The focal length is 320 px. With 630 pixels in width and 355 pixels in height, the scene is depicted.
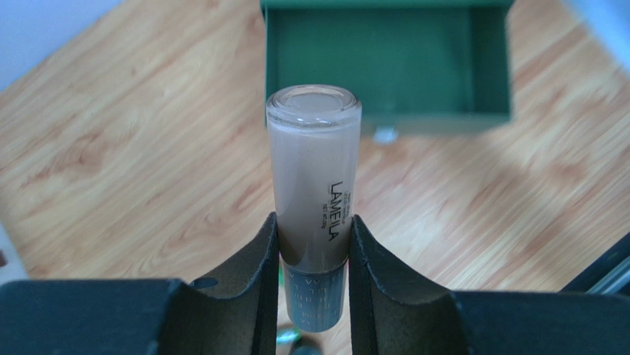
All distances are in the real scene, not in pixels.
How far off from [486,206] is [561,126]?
0.487 feet

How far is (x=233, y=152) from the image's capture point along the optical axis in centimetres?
43.0

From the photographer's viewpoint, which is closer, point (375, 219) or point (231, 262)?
point (231, 262)

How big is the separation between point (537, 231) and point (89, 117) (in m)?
0.628

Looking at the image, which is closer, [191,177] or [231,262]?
[231,262]

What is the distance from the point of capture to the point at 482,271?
0.416m

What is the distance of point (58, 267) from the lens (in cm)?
43.3

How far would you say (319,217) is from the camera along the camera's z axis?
11.3cm

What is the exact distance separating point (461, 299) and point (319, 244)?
0.287 feet

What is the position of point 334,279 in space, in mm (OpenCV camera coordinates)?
(6, 41, 132)

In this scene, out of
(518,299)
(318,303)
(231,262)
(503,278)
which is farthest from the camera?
(503,278)

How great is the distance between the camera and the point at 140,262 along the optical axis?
42.8cm

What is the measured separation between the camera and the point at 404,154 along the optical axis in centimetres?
42.5

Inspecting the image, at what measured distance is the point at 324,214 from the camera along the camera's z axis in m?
0.112

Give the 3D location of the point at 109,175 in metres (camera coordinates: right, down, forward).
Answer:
(-0.290, -0.007, 0.435)

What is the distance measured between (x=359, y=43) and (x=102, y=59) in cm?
36.0

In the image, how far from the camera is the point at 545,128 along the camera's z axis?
0.422 meters

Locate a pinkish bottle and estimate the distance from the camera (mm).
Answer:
(313, 155), 100 mm
